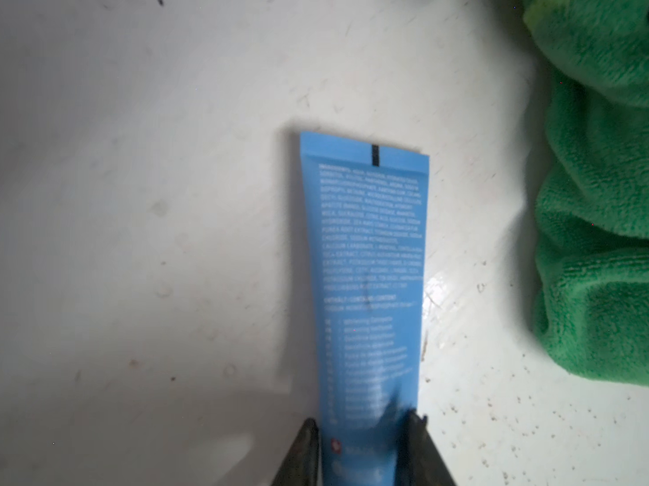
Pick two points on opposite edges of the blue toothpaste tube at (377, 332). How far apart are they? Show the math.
True size: about 3.5 cm
Endpoints: (316, 332), (420, 332)
Size in pixels = 420 - 316 = 104 px
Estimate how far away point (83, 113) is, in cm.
7.5
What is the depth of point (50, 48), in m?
0.072
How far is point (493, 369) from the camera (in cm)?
11.8
